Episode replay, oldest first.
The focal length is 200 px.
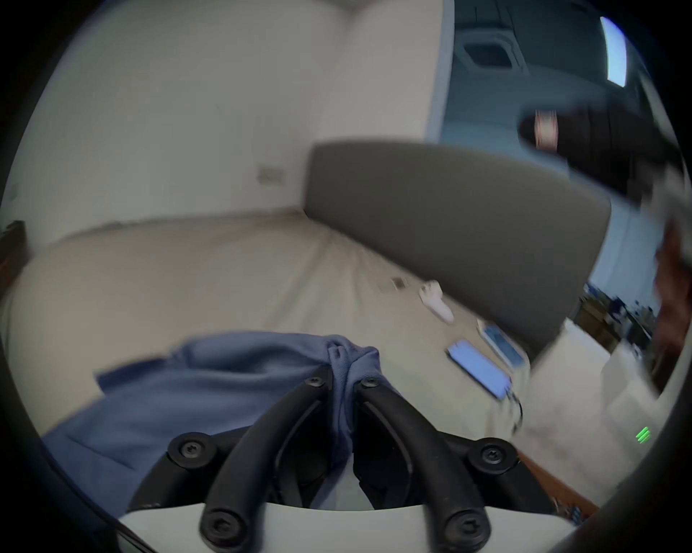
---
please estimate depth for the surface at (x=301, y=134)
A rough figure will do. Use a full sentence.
From where the picture was taken, the surface at (x=301, y=134) is about 1.11 meters away.
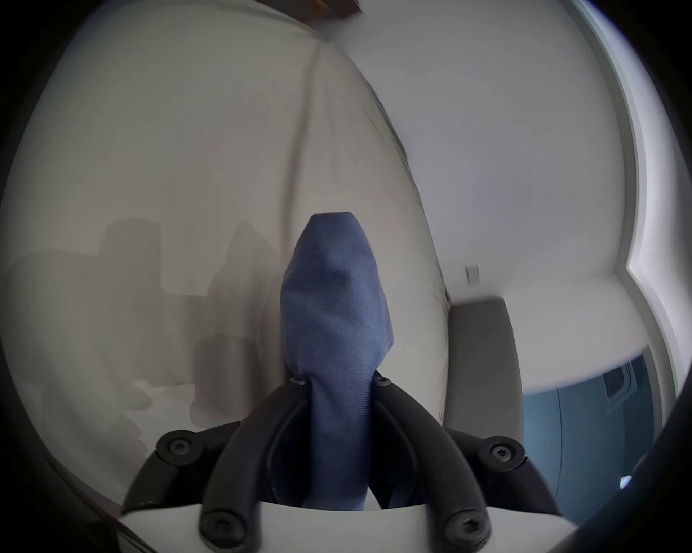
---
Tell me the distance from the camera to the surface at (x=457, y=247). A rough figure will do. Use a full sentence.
Relative to the camera, the surface at (x=457, y=247) sits at a depth of 1.35 meters.
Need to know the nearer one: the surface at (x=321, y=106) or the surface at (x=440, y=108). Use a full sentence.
Of the surface at (x=440, y=108) and the surface at (x=321, y=106), the one nearer the lens is the surface at (x=321, y=106).
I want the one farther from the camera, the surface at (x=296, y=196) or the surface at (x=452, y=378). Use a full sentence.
Of the two, the surface at (x=296, y=196) and the surface at (x=452, y=378), the farther is the surface at (x=452, y=378).
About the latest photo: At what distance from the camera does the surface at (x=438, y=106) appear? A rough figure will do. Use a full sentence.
The depth at the surface at (x=438, y=106) is 0.82 meters.
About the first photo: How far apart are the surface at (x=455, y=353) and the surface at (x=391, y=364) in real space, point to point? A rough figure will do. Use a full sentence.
The Euclidean distance from the surface at (x=455, y=353) to the surface at (x=391, y=364) measures 0.16 meters.
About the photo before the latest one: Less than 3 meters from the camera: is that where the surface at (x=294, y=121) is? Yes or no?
Yes.
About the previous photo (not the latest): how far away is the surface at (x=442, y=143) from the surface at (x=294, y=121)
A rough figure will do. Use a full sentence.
The surface at (x=294, y=121) and the surface at (x=442, y=143) are 0.99 meters apart.
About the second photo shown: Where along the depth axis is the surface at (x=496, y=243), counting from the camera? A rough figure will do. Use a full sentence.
The surface at (x=496, y=243) sits 1.21 meters from the camera.
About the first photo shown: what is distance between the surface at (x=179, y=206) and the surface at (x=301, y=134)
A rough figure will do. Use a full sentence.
The Euclidean distance from the surface at (x=179, y=206) to the surface at (x=301, y=134) measures 0.89 meters.
